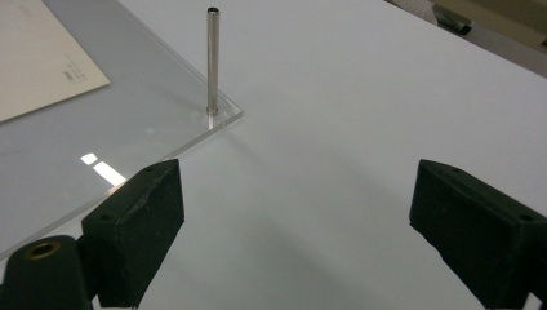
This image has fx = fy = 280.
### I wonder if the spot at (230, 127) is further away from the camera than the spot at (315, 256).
yes

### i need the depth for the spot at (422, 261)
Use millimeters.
Maybe 154 mm.

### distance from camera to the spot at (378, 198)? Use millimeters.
I'd estimate 173 mm.

